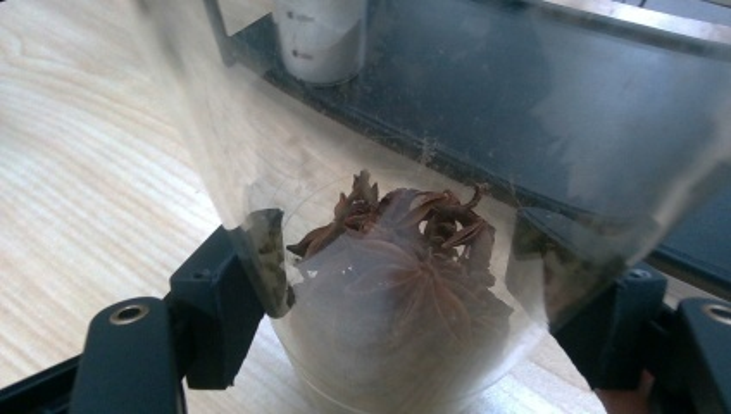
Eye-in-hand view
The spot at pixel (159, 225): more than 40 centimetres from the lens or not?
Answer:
nope
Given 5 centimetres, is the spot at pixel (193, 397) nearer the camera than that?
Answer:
nope
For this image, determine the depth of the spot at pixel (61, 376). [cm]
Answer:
~6.0 centimetres
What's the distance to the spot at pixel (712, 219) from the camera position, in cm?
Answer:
~17.1 centimetres
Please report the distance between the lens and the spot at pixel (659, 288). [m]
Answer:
~0.071 metres
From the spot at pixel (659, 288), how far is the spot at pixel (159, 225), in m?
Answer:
~0.183 metres
